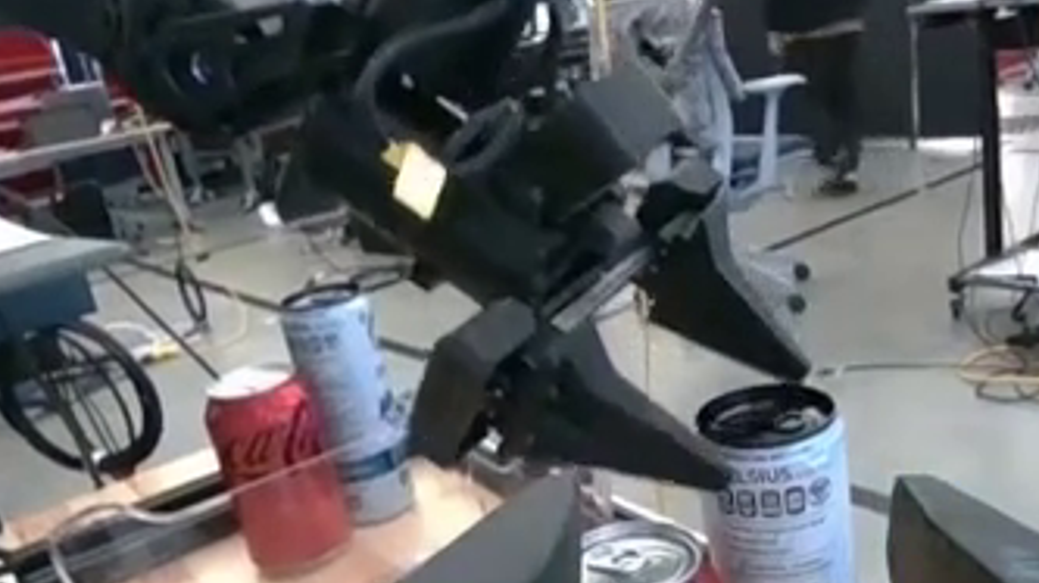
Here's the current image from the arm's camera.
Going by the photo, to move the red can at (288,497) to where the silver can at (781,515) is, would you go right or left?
Right.
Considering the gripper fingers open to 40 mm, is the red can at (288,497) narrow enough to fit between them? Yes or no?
No.
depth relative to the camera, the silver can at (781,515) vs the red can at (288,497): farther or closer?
Closer.
